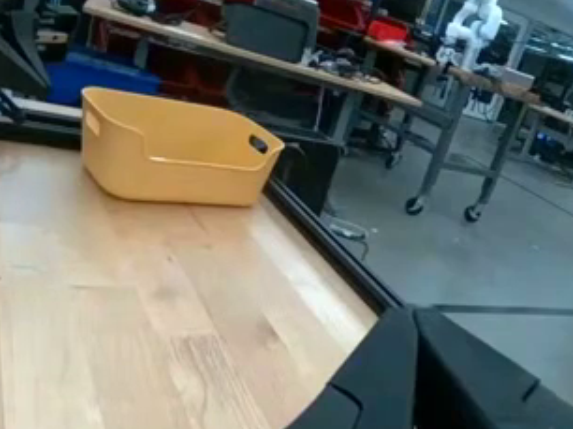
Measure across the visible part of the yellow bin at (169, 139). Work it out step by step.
Physical size ≈ 19.7 cm
Opposite edges: (82, 138), (271, 169)
Apparent size = √((271 - 82)² + (169 - 138)²) = 192 px
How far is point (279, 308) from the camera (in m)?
0.500
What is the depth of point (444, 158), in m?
3.848
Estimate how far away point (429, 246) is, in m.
3.525
